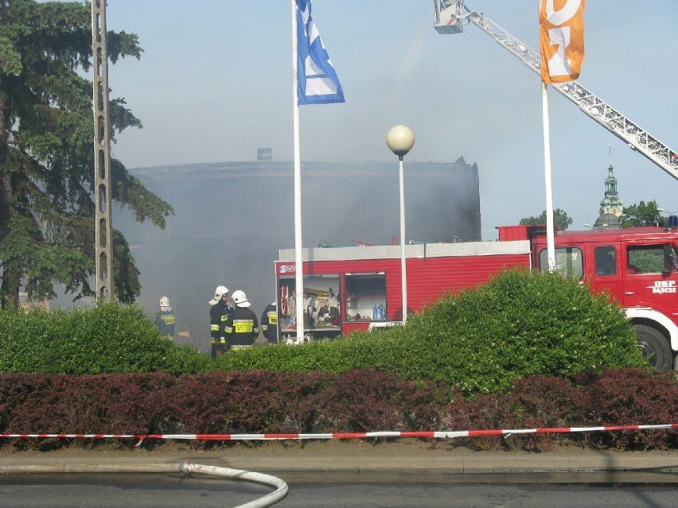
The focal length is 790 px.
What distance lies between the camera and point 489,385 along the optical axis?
956 cm

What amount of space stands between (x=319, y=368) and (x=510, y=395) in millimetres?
2548

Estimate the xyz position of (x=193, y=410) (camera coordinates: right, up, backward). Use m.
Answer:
(-1.75, -1.89, -9.52)

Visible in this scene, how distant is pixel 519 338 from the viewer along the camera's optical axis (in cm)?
970

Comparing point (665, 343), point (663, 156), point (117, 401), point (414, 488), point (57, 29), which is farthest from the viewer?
point (663, 156)

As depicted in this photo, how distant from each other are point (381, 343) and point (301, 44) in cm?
548

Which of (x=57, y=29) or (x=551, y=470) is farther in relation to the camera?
(x=57, y=29)

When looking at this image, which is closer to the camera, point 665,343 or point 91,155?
point 665,343

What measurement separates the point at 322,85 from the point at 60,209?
357 inches

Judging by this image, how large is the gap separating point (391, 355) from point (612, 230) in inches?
269

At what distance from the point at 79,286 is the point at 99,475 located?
33.6ft

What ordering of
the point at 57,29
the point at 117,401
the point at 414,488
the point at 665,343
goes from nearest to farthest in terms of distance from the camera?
the point at 414,488, the point at 117,401, the point at 665,343, the point at 57,29

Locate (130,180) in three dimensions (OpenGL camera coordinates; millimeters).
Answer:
(-5084, 1789, -19312)

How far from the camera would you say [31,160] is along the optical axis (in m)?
18.7

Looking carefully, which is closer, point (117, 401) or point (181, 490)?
point (181, 490)

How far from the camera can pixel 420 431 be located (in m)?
9.48

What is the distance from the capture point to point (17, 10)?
58.6 feet

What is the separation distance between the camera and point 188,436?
9.31 metres

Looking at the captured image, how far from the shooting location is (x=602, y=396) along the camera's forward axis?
29.3ft

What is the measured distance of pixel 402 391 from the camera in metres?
9.47

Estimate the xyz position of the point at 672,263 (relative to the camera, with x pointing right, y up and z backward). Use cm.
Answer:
(604, -17, -1433)

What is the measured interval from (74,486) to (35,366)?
8.43 ft

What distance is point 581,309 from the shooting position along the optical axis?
32.5 feet
